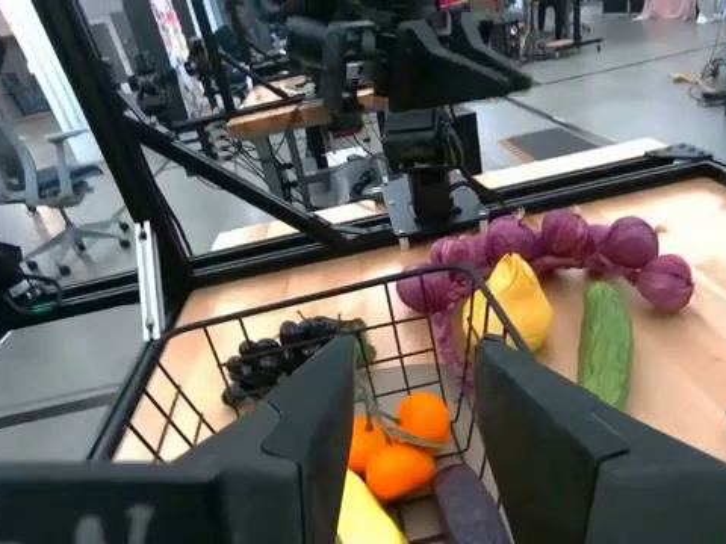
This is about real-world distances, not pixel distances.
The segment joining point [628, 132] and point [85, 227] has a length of 3780 mm.
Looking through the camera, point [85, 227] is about 3472 mm away.
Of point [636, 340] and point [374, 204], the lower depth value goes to point [636, 340].
